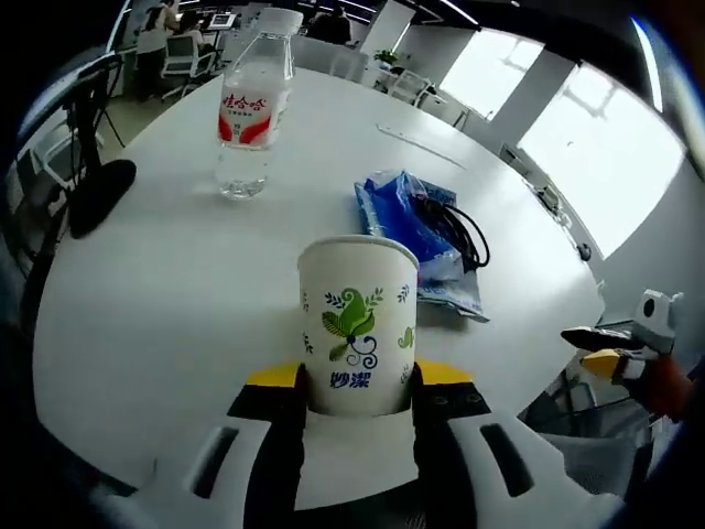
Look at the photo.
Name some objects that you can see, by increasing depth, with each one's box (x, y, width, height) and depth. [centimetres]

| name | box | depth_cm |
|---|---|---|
| clear plastic water bottle | [216, 8, 87, 191] | 11.8 |
| blue plastic package | [356, 171, 108, 111] | 24.2 |
| black cable | [412, 196, 78, 76] | 28.1 |
| white office chair | [388, 69, 43, 38] | 261.8 |

